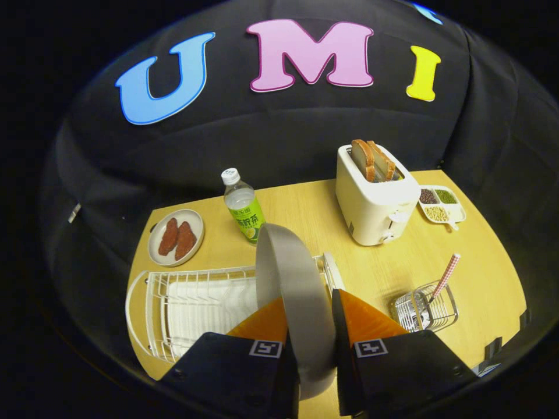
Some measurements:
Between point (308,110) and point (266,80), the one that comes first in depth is point (266,80).
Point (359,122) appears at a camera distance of 0.499 m.
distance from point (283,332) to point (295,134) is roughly 0.546 m
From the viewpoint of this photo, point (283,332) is 0.080 m away.
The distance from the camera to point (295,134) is 0.518 m.
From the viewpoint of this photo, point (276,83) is 0.391 m away.
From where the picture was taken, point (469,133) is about 0.464 m away.
